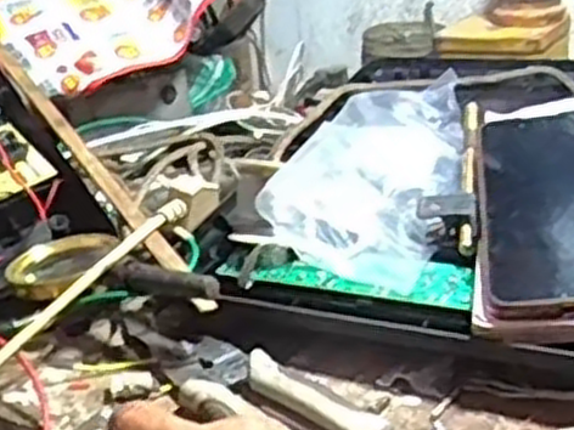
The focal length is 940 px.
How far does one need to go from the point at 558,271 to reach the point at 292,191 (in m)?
0.15

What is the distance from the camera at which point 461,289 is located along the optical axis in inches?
20.09

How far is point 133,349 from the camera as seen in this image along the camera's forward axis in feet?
1.78

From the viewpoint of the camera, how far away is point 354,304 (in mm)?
507

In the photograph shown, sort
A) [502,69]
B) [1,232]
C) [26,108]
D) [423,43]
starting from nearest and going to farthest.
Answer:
[1,232] → [26,108] → [502,69] → [423,43]

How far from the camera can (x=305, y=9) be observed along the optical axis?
1028 mm

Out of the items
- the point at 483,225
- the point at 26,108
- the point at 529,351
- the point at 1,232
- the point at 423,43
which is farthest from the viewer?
the point at 423,43

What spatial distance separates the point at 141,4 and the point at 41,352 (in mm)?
419

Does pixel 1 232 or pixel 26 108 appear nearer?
pixel 1 232

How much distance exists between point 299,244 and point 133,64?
1.044 feet

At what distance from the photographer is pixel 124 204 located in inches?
23.44

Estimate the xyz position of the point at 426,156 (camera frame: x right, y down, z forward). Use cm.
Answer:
(9.3, -3.9, 62.7)

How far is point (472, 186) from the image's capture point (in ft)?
1.81

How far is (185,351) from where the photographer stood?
0.52m

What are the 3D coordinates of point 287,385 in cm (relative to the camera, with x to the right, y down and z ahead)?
(0.0, 8.5, 47.0)

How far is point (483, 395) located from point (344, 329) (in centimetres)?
7.8

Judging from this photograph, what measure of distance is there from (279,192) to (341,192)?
2.05 inches

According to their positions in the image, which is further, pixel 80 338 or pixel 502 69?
pixel 502 69

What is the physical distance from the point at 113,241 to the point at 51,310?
0.223 ft

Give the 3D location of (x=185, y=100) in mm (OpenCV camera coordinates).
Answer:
(-96, -108, 883)

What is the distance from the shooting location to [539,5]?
2.686ft

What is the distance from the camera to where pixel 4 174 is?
2.050ft
